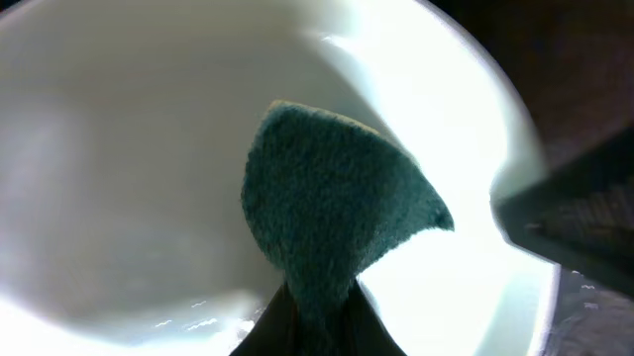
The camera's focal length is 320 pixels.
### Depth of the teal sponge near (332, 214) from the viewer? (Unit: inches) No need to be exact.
3 in

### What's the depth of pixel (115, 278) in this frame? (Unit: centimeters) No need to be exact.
9 cm

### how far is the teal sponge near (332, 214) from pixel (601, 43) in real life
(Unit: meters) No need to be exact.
0.14 m

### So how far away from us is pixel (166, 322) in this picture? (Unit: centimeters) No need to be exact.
9 cm

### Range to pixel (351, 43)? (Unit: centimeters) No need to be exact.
9 cm

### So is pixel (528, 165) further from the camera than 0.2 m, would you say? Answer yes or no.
No

